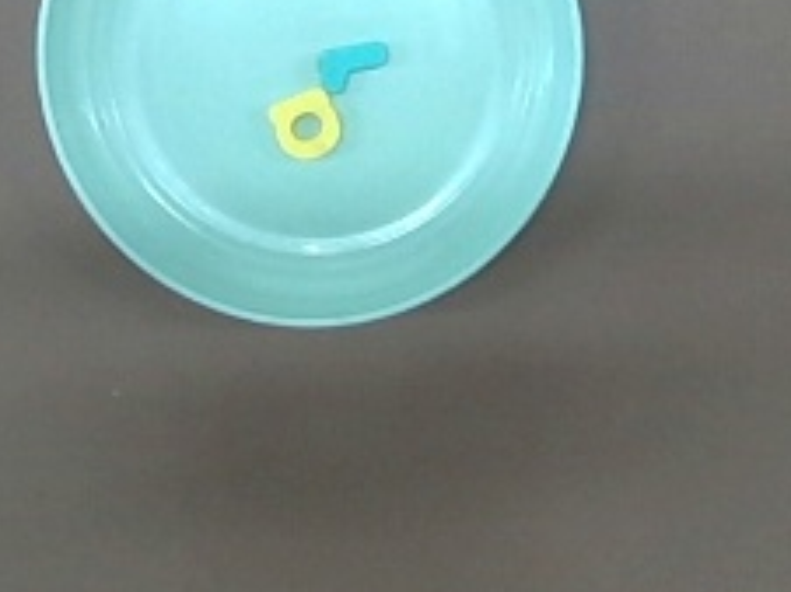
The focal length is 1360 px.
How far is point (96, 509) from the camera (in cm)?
53.9
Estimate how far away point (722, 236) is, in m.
0.523
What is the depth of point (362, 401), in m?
0.532
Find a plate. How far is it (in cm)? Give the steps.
Position in the image: (313, 15)
Edges: (40, 54), (582, 54)
Apparent size = 582 − 40 = 542 px
Real size ≈ 19.7 cm
Depth = focal length × real size ÷ apparent size = 1360 × 19.7 ÷ 542 = 49.4 cm
